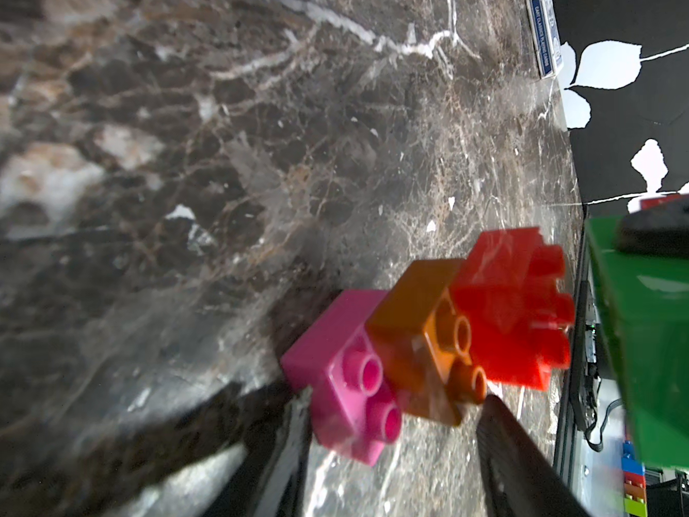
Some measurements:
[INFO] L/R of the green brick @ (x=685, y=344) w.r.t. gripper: Right
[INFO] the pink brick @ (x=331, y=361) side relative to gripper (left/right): Left
